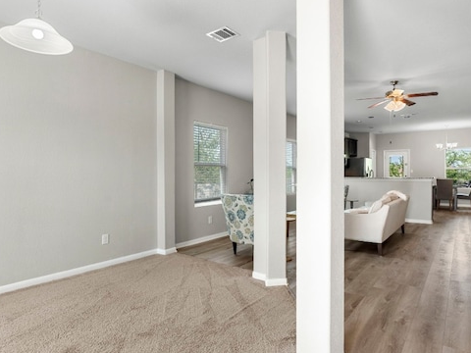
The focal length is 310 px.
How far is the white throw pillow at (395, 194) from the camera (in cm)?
526.0
